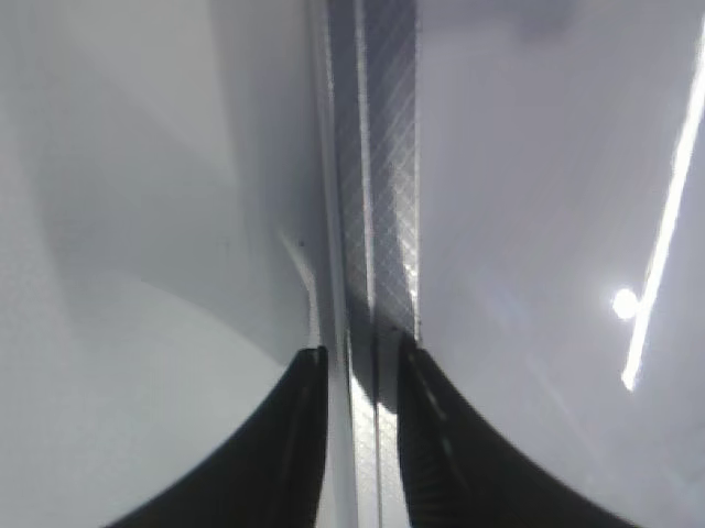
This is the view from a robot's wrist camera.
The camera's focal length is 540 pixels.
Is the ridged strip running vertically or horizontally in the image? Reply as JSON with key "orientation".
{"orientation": "vertical"}

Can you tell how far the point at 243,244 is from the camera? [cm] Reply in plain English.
Depth: 11.5 centimetres.

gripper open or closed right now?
Slightly open

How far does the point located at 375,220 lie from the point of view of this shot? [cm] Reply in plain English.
The point located at 375,220 sits about 11.2 centimetres away.

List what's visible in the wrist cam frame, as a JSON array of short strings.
["two black gripper fingers", "grey textured strip with lengthwise ridges", "smooth grey surface", "bright white line", "bright white spot"]

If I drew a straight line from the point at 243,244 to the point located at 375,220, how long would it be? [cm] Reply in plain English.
Close to 2.8 centimetres.

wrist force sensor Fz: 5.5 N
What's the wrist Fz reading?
5.5 N

